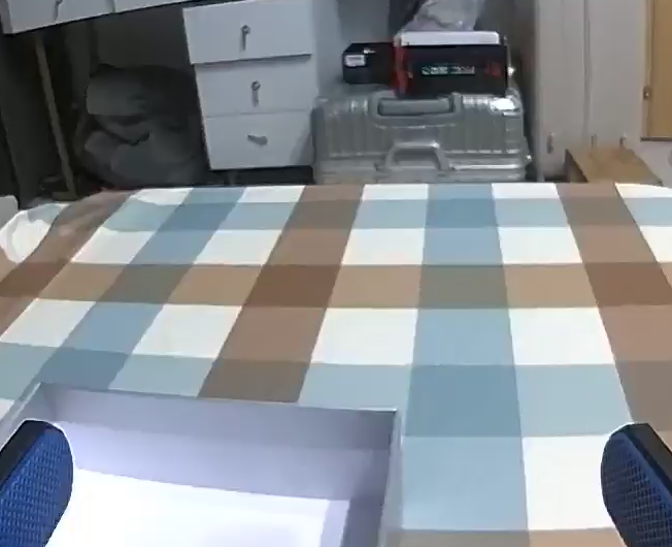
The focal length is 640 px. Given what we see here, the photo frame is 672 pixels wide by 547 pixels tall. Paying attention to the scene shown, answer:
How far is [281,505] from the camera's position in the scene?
0.296 m

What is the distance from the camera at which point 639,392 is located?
33.5 cm

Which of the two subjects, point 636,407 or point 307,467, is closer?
point 307,467

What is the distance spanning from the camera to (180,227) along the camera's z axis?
0.592 m

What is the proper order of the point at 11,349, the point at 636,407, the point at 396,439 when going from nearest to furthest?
the point at 396,439, the point at 636,407, the point at 11,349

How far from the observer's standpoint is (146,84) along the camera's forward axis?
1853 mm

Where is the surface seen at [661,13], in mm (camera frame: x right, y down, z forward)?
(1028, -807, 1696)

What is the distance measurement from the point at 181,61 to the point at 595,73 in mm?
1290

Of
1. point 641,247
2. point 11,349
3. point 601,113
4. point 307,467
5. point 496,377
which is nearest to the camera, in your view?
point 307,467

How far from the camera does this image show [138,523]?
290 mm

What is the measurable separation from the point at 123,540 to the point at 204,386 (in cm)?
12.4

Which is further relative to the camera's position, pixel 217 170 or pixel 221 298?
pixel 217 170

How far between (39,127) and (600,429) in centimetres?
199.6

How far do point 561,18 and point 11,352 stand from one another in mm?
1336

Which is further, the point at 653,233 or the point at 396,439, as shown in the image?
the point at 653,233

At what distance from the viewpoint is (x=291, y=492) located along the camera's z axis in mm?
299

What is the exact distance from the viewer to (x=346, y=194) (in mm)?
623

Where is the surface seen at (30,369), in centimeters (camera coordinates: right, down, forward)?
(-21.6, 7.0, 41.1)

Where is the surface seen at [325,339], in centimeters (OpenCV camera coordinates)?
(-0.7, 4.3, 41.9)

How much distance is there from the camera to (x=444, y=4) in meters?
1.501

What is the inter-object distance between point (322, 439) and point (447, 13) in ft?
4.743

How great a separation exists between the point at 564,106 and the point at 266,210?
1.065m

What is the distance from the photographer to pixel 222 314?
456mm
